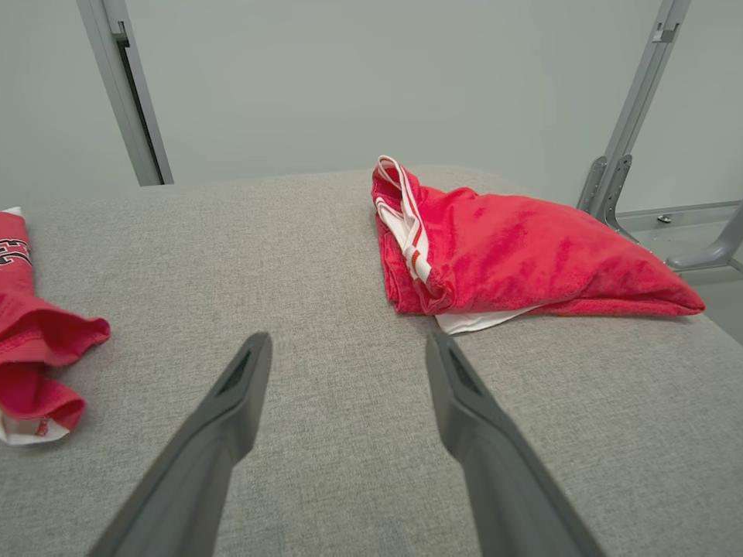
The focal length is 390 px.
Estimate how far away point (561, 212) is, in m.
0.30
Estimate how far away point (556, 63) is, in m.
0.72
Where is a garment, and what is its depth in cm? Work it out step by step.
Pixel: (494, 257)
Edge pixels: (378, 233), (675, 315)
Size in the image = √((675 − 378)² + (315 − 233)²) = 308 px
Actual size ≈ 20.4 cm
Distance from the camera = focal length × actual size / size in the image = 390 × 20.4 / 308 = 25.8 cm
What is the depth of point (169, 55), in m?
0.54
